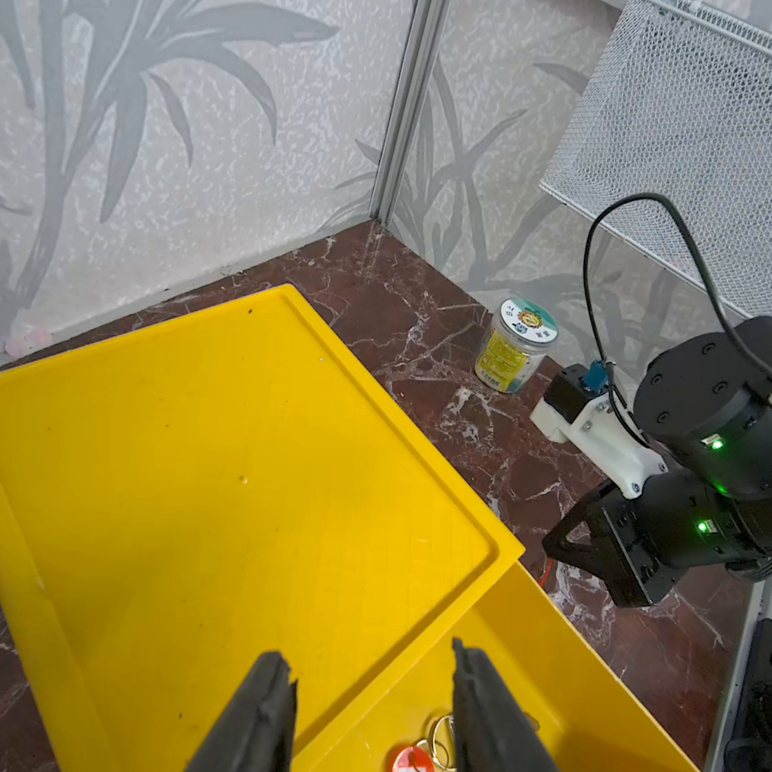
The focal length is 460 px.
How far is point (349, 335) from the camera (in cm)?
61.7
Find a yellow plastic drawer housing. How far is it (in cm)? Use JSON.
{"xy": [215, 506], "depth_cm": 20.1}
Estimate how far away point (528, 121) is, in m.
0.637
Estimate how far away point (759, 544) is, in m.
0.249
